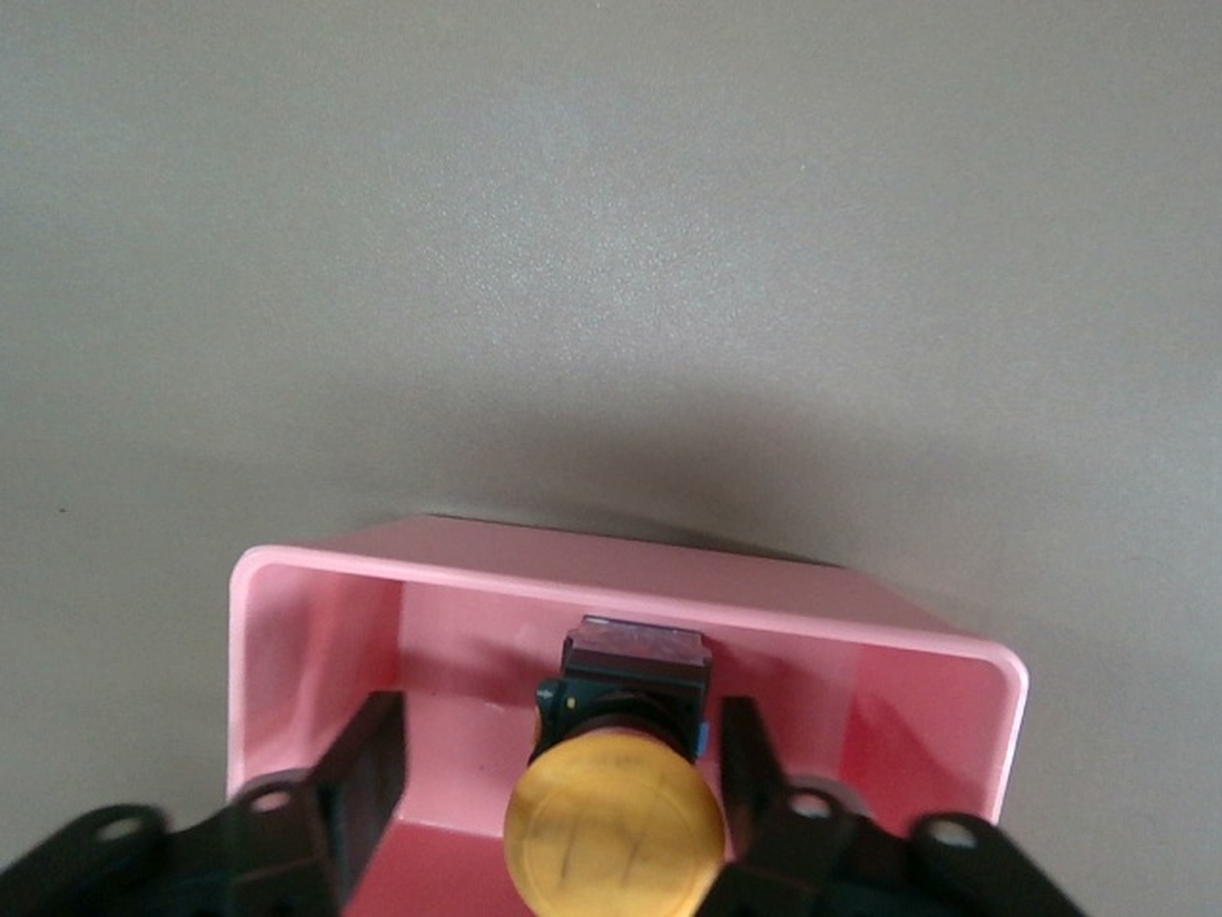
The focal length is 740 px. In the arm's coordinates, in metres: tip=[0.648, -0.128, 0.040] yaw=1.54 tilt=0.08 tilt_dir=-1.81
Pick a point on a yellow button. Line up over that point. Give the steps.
Yellow button: pixel (615, 824)
Going straight down, the gripper lands at: (567, 730)
Error right in the image ≈ 0.014 m
Error up in the image ≈ 0.003 m
Image right, in the arm's axes = (cos(yaw), sin(yaw)) = (cos(1.54), sin(1.54)) = (0.031, 1.000)
Image up, in the arm's axes = (-sin(yaw), cos(yaw)) = (-1.000, 0.031)
Move = error right · image right + error up · image up = 0.014 · (0.031, 1.000) + 0.003 · (-1.000, 0.031) = (-0.003, 0.014) m
Target = tip + move = (0.648, -0.128) + (-0.003, 0.014) = (0.645, -0.114) m
Length of the move = √((-0.003)² + 0.014²) = 0.014 m
Lined up to begin with (within 0.02 m)? 0.014 < 0.02, so yes
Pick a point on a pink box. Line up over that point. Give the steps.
Pink box: pixel (306, 629)
Going straight down, the gripper lands at: (567, 730)
Error right in the image ≈ -0.054 m
Error up in the image ≈ 0.025 m
Image right, in the arm's axes = (cos(yaw), sin(yaw)) = (cos(1.54), sin(1.54)) = (0.031, 1.000)
Image up, in the arm's axes = (-sin(yaw), cos(yaw)) = (-1.000, 0.031)
Move = error right · image right + error up · image up = -0.054 · (0.031, 1.000) + 0.025 · (-1.000, 0.031) = (-0.027, -0.053) m
Target = tip + move = (0.648, -0.128) + (-0.027, -0.053) = (0.621, -0.181) m
Length of the move = √((-0.027)² + (-0.053)²) = 0.059 m
Lined up to begin with (within 0.02 m)? 0.059 ≥ 0.02, so no
